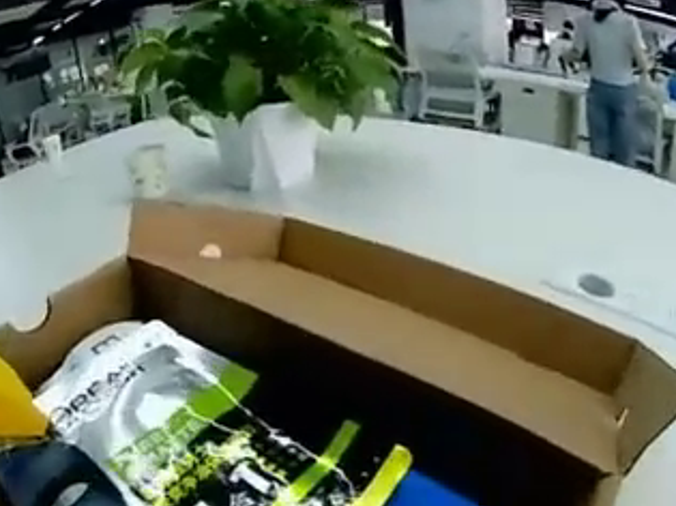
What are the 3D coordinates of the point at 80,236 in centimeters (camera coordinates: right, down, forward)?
(-35.9, -3.5, 56.9)

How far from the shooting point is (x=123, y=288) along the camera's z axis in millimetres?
271

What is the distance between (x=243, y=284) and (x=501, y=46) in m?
5.618

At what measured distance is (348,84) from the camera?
0.588 m

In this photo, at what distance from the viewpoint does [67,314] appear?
240 mm

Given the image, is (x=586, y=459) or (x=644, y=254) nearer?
(x=586, y=459)

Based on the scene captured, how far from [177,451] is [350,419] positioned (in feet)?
0.227

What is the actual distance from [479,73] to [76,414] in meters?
3.308

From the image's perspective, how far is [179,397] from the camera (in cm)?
17.7

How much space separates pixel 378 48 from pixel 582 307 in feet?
1.384

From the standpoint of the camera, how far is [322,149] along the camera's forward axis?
85.6 cm

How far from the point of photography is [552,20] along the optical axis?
16.947ft

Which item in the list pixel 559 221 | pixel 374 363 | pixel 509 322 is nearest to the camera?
pixel 374 363

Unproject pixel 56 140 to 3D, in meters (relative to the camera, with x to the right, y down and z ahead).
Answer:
(-0.908, -0.423, 1.281)

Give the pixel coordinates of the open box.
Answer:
[498,378]

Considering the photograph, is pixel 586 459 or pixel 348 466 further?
pixel 348 466

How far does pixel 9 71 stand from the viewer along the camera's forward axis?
482.6cm

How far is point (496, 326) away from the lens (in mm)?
291
